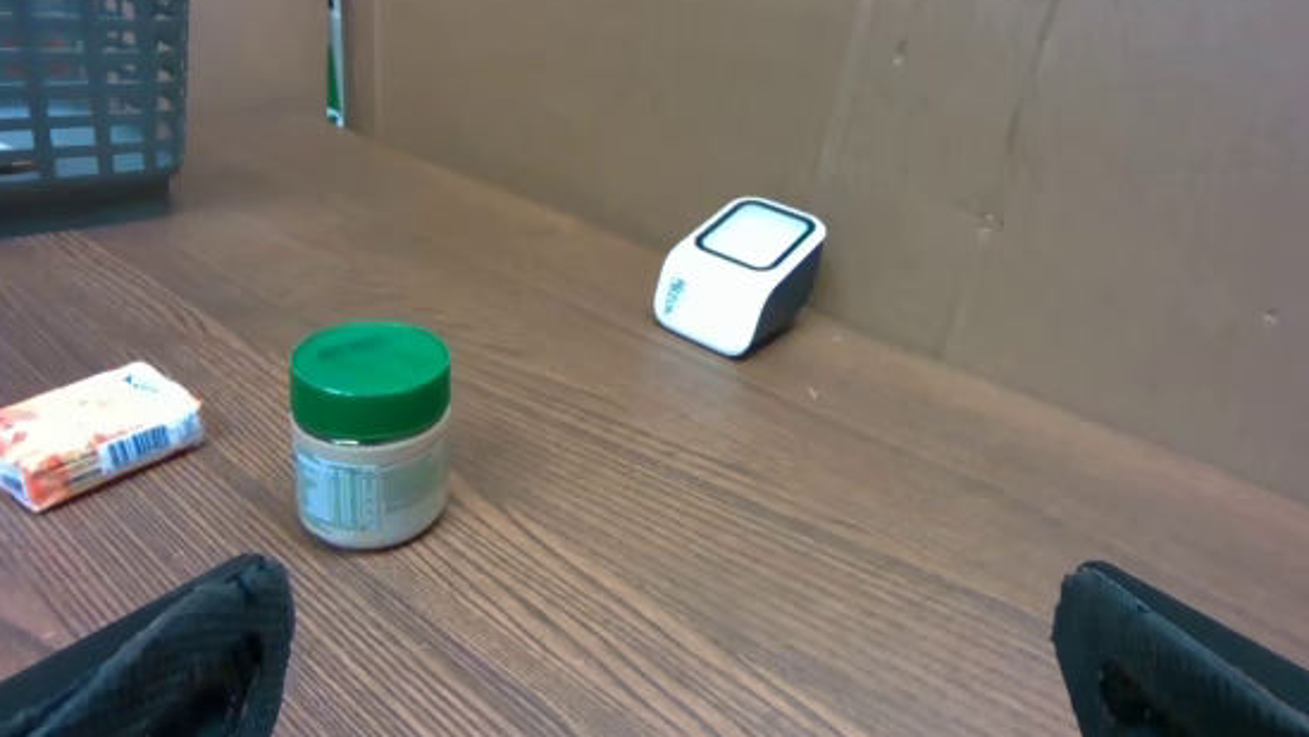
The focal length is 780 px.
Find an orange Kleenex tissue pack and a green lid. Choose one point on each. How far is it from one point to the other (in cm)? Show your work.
Orange Kleenex tissue pack: pixel (96, 428), depth ≈ 35.4 cm
Green lid: pixel (368, 366), depth ≈ 32.9 cm
Offset across the image ≈ 14.0 cm
Depth offset = 35.4 − 32.9 = 2.5 cm
Total distance = √(offset across the image² + depth offset²) = √(14.0² + 2.5²) = 14.2 cm
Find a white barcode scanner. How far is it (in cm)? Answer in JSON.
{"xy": [742, 265], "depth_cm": 57.4}
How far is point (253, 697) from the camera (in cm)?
8.5
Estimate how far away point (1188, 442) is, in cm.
54.9
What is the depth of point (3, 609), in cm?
29.0
